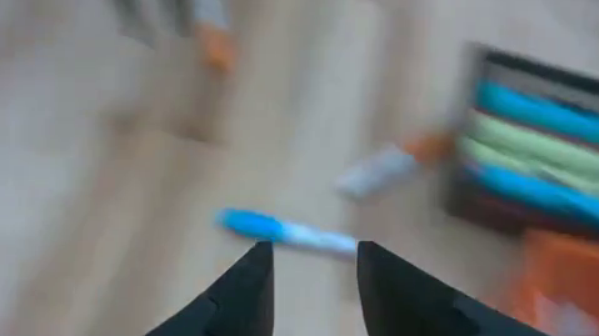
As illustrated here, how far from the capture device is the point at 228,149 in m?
0.274

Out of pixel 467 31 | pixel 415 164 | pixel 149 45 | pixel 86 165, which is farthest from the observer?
pixel 467 31

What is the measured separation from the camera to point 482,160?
0.873 ft

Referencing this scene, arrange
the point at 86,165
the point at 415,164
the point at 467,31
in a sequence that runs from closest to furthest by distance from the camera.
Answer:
1. the point at 86,165
2. the point at 415,164
3. the point at 467,31

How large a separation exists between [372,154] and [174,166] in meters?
0.134

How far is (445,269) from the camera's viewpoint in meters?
0.247

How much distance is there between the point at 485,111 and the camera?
0.277 metres

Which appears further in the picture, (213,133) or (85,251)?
(213,133)

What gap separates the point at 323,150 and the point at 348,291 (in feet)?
0.317

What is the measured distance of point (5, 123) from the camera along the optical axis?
266 mm

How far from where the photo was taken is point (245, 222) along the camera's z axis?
0.780 ft

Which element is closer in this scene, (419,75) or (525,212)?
(525,212)

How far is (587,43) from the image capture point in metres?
0.368

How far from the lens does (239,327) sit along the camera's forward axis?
0.061 m

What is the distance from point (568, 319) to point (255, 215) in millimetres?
186

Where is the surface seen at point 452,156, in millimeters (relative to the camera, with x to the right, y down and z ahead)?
(104, -7, 286)

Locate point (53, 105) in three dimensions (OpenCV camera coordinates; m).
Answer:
(-0.173, -0.044, 0.277)

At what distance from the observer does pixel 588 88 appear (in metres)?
0.269

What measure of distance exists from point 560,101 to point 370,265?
0.251 metres

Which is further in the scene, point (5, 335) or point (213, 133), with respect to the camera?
point (213, 133)

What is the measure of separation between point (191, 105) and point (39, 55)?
0.127 m

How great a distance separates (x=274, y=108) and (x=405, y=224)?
122 mm

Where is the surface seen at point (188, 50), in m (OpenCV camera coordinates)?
(-0.087, -0.092, 0.316)
